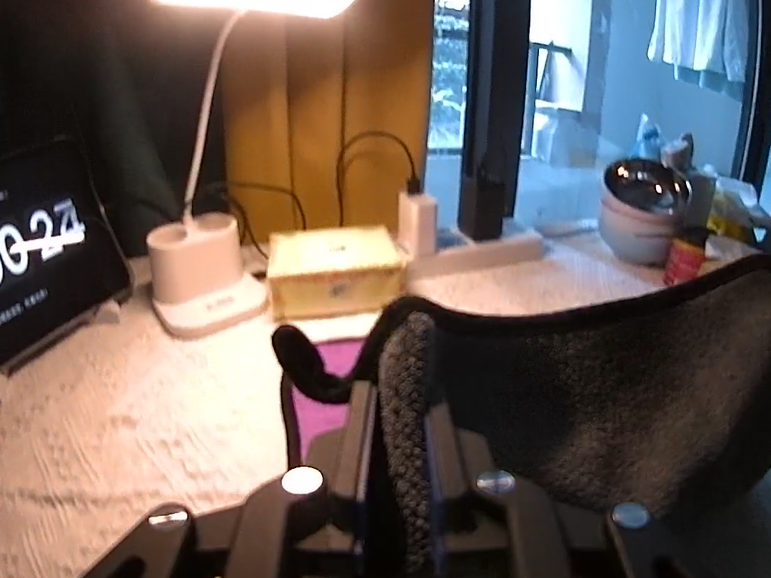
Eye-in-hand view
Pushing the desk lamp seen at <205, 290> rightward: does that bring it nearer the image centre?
yes
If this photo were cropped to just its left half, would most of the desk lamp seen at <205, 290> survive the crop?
yes
